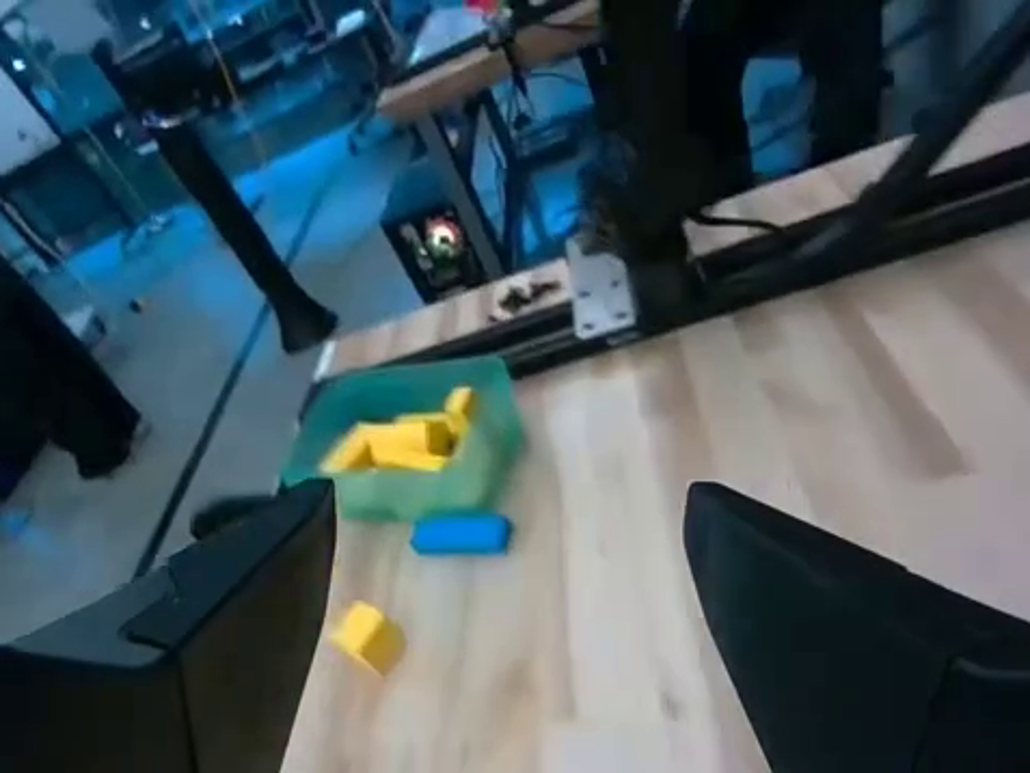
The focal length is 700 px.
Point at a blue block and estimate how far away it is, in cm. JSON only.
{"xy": [461, 534], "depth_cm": 50.9}
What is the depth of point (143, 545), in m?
2.316
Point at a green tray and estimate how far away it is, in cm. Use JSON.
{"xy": [411, 445], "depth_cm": 58.6}
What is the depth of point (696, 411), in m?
0.517
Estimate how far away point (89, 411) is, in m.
2.854
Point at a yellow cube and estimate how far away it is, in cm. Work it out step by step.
Location: (366, 635)
Endpoints: (343, 616), (398, 661)
Size in the image = sqrt((398 - 343)^2 + (661 - 616)^2) = 71 px
True size: about 4.8 cm
Distance = focal length * true size / size in the image = 700 * 4.8 / 71 = 47.3 cm
